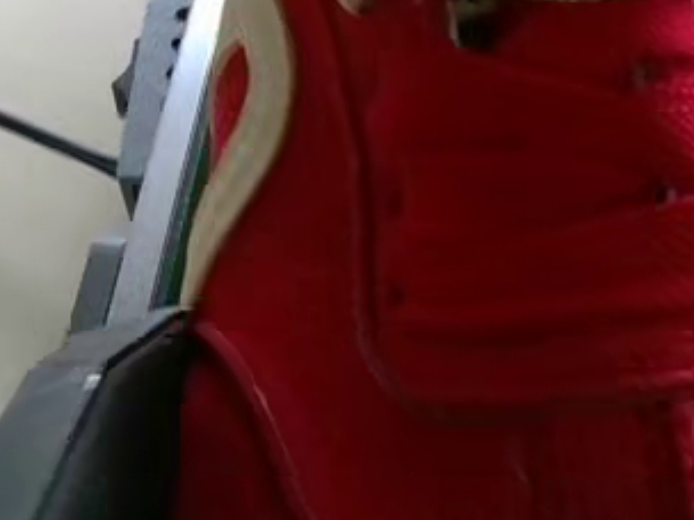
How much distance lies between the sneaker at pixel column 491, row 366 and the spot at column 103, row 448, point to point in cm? 3.3 cm
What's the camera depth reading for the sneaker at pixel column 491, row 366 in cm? 7.6 cm
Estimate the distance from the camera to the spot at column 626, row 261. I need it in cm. 7.6 cm
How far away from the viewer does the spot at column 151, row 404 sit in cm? 8.6 cm
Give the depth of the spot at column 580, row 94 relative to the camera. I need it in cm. 7.7 cm
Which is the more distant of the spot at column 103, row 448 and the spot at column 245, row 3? the spot at column 245, row 3
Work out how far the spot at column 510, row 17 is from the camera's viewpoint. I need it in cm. 8.1 cm
